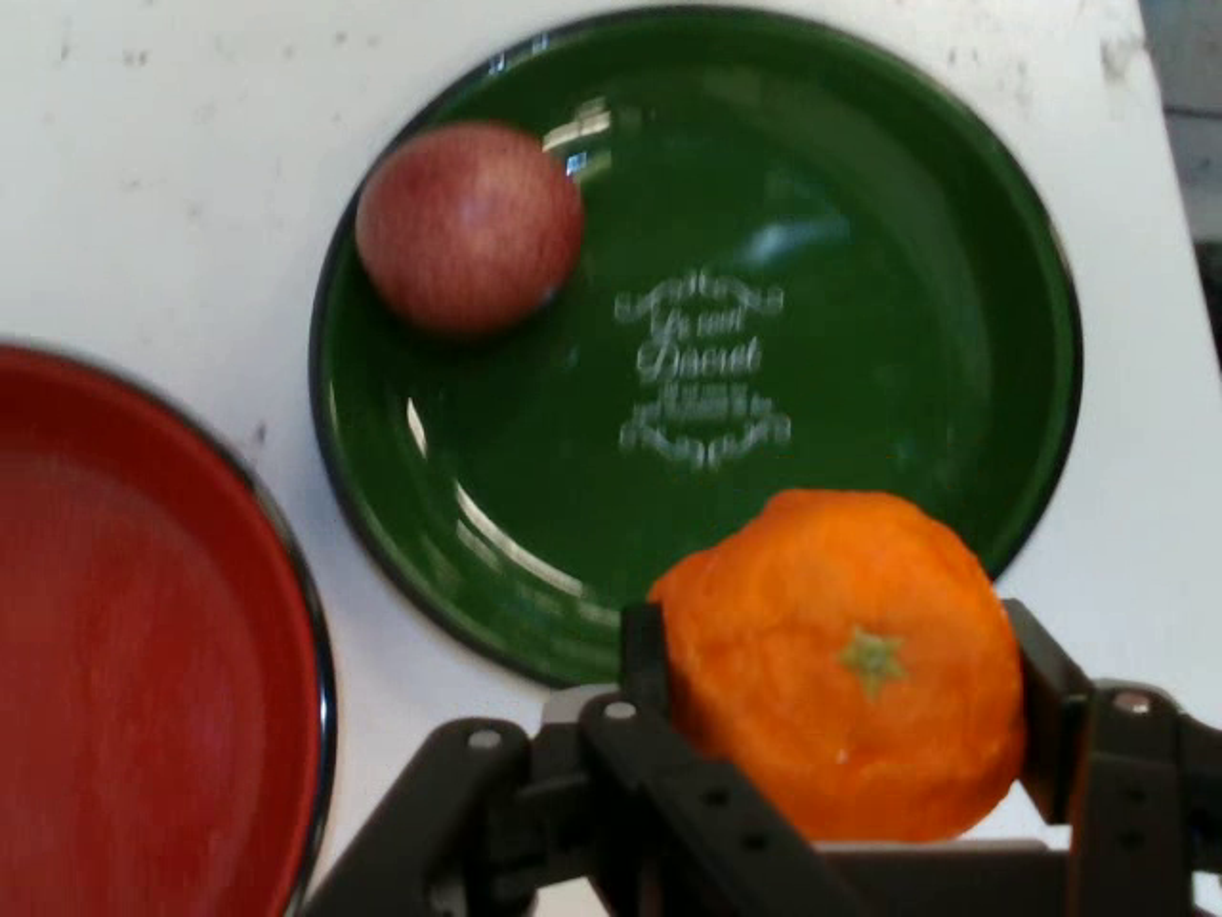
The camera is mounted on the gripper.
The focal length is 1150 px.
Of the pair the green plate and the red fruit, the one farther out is the green plate.
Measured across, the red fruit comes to 6.4 cm.
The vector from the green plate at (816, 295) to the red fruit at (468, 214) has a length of 11.9 cm.
